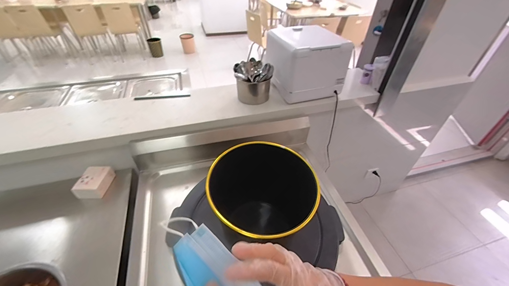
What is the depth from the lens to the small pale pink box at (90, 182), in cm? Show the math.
Edges: (71, 191), (115, 173)
Physical size across the view ≈ 16.8 cm
Apparent size = √((115 − 71)² + (191 − 173)²) = 48 px
Focal length ≈ 220 px
Distance from the camera = focal length × physical size / apparent size = 220 × 16.8 / 48 = 77.0 cm
